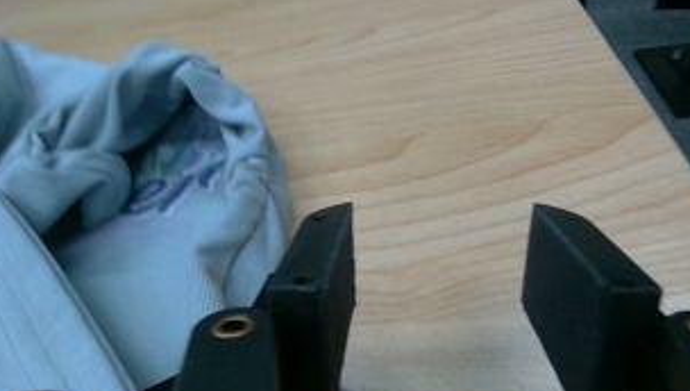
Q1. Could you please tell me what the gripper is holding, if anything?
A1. The gripper's jaws are open and aren't holding anything.

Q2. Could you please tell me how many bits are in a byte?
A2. Eight bits

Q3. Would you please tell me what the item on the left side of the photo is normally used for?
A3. It looks like a piece of clothing, which is normally worn on the body.

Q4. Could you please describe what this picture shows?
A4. The picture shows a crumpled light blue garment or cloth on a light wood-grain surface, with the two black jaws of an open gripper in the foreground.

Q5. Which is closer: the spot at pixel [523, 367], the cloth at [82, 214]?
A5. The spot at pixel [523, 367].

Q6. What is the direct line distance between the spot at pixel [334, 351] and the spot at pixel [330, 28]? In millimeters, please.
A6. 233 mm.

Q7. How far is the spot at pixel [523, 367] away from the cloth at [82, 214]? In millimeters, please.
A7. 161 mm.

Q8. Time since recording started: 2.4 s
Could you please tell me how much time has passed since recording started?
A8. 2.4 s

